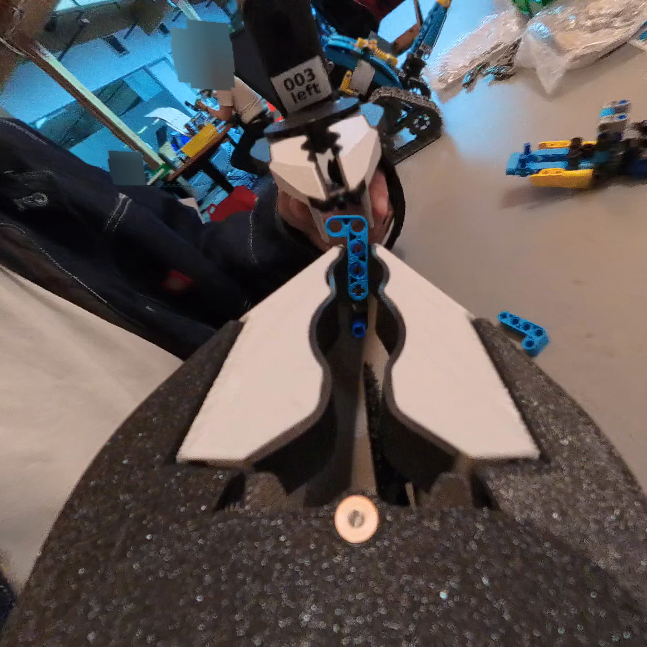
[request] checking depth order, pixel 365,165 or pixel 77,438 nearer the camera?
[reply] pixel 365,165
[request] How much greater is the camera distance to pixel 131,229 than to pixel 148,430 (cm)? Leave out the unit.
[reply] 32
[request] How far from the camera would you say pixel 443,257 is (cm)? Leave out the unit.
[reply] 29
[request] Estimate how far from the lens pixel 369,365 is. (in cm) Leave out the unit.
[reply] 27
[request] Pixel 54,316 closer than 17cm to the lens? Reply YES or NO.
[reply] NO
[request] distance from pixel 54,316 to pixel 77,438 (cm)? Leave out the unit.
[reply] 11
